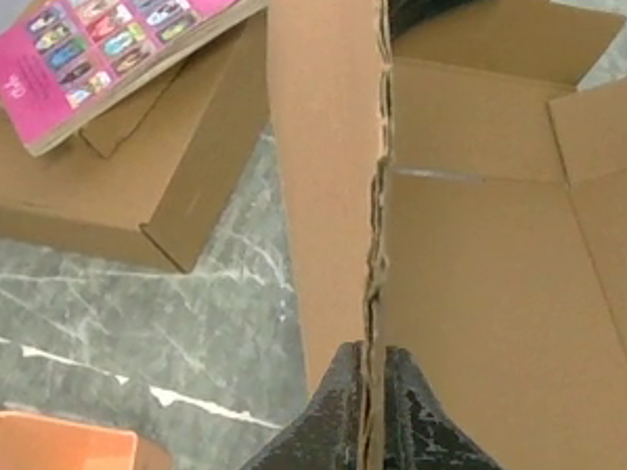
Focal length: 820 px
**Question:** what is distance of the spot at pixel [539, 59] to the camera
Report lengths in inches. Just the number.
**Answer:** 19.5

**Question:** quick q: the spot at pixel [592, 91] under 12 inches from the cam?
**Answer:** no

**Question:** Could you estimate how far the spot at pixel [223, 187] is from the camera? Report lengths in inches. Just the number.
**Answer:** 23.7

